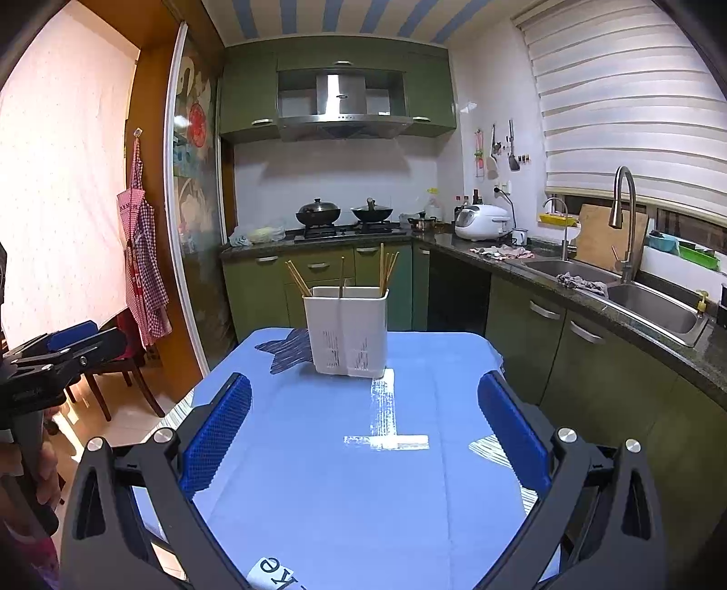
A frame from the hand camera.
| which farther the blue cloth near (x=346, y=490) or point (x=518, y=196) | point (x=518, y=196) |
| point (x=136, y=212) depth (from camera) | 0.93 m |
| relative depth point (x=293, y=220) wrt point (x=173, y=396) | 0.82 m |
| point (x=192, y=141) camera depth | 1.18 m |
